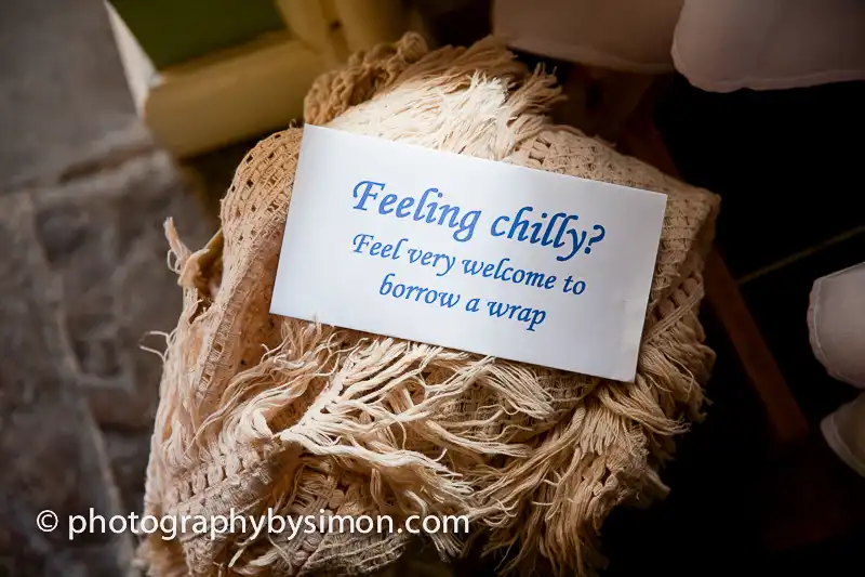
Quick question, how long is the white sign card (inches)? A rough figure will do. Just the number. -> 8
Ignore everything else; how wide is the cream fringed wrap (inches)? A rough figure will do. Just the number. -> 14
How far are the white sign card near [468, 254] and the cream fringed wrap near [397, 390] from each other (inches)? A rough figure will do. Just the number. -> 3
